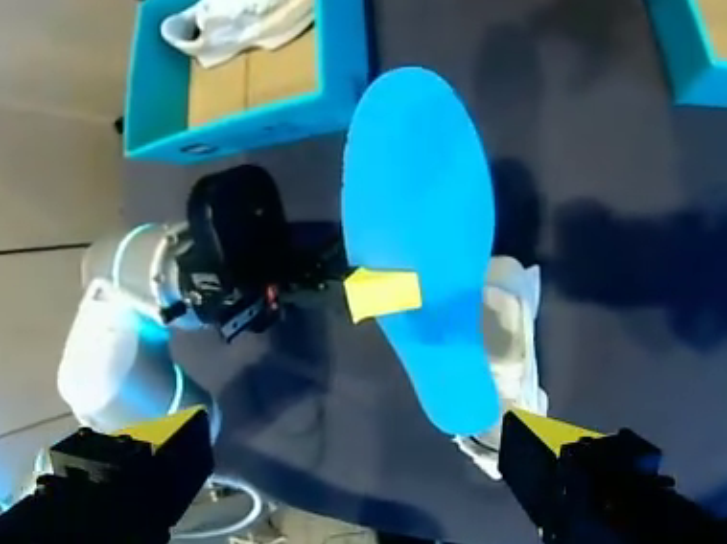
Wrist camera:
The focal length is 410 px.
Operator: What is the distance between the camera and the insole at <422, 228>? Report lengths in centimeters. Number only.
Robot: 22
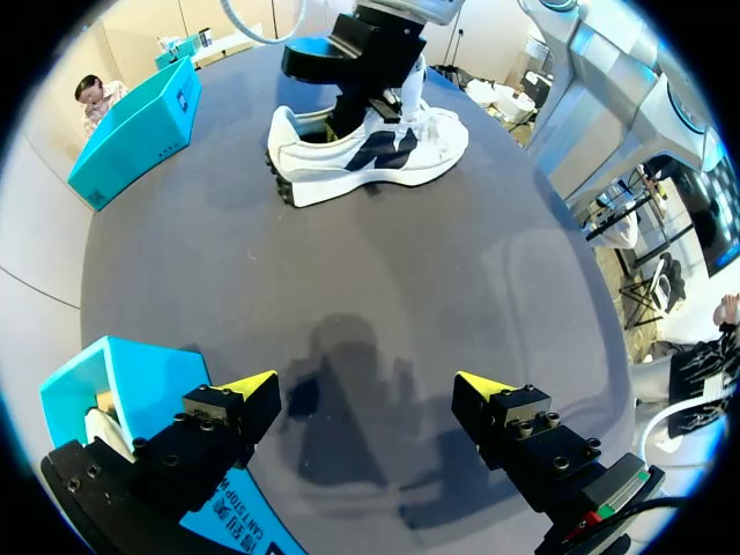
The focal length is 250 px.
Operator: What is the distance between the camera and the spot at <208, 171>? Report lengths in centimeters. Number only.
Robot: 31
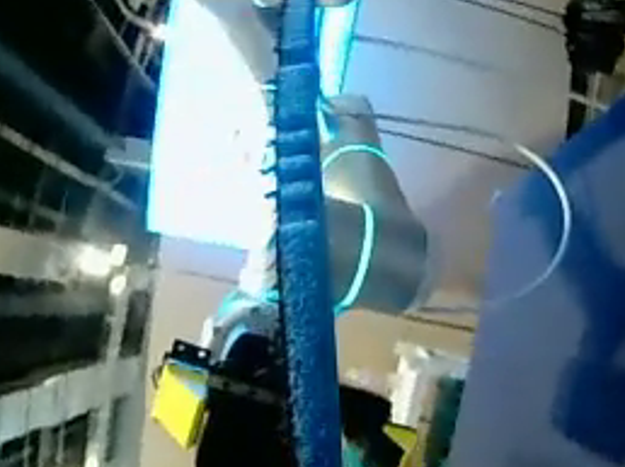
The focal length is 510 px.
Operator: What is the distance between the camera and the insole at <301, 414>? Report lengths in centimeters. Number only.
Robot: 7
